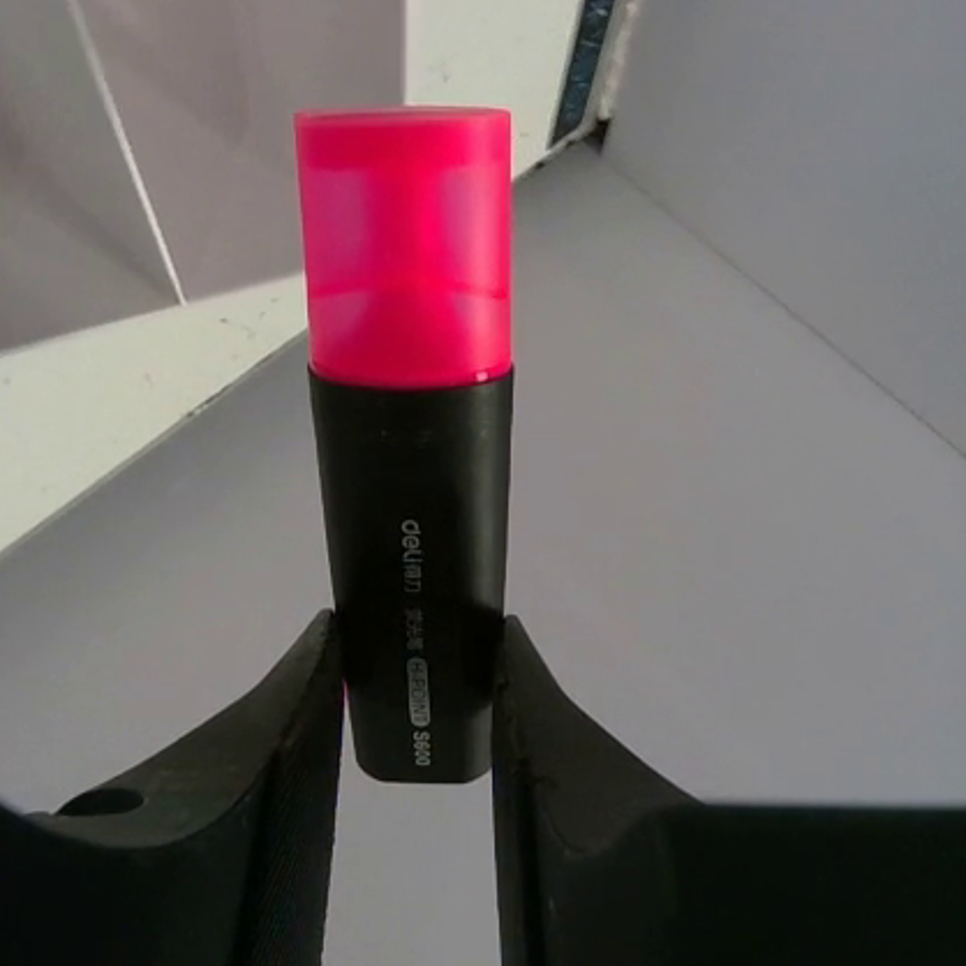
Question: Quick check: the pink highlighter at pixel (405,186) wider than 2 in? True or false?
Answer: False

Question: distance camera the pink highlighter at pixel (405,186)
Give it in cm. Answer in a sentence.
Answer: The pink highlighter at pixel (405,186) appears at a camera distance of 9.7 cm.

